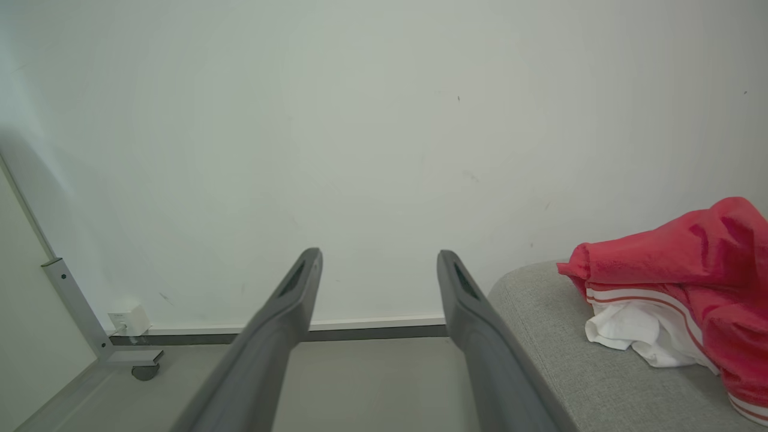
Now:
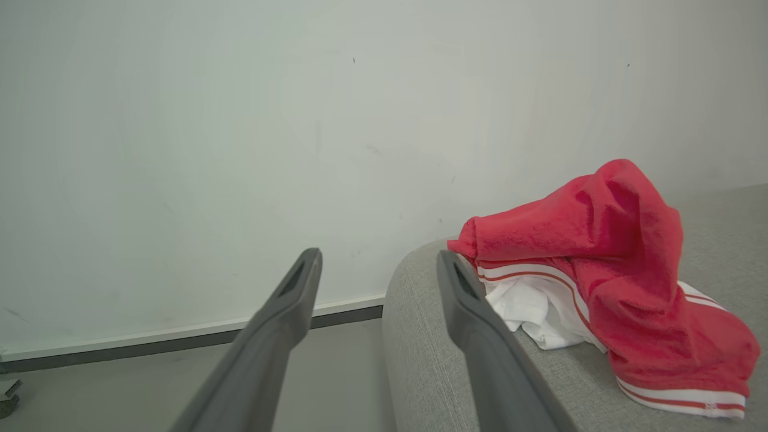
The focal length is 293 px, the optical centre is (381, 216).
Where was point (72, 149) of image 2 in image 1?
[227, 169]
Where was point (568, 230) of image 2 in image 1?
[683, 259]
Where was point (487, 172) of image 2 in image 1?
[583, 200]
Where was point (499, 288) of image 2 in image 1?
[609, 309]
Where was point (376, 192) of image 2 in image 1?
[468, 215]
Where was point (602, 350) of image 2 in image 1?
[715, 372]
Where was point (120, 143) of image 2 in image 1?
[263, 166]
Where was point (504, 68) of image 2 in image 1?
[604, 99]
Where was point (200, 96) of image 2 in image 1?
[326, 130]
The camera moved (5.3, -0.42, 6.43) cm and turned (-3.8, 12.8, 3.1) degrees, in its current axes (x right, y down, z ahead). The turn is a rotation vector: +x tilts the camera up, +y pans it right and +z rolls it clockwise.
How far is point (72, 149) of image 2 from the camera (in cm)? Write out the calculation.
Same point in image 1: (227, 169)
Lens distortion: too large to triangulate
Estimated depth ≈ 48.2 cm
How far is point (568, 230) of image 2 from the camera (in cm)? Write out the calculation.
Same point in image 1: (683, 259)
Lens distortion: too large to triangulate
Estimated depth ≈ 21.1 cm
